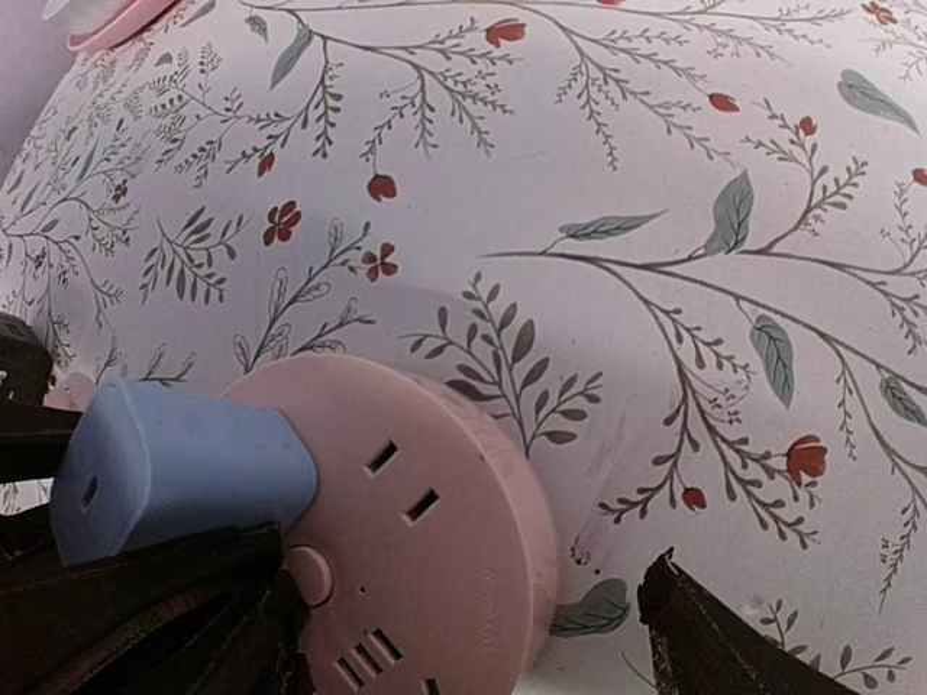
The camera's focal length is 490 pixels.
* **up-down alignment to the pink round socket at pixel (x=429, y=524), tool frame:** 18mm up
* **three-part gripper move to the pale blue plug at pixel (x=162, y=464):** 47mm left, 44mm up, 12mm back
* **the pink round socket at pixel (x=429, y=524) lateral displacement relative to the gripper:** 8mm left
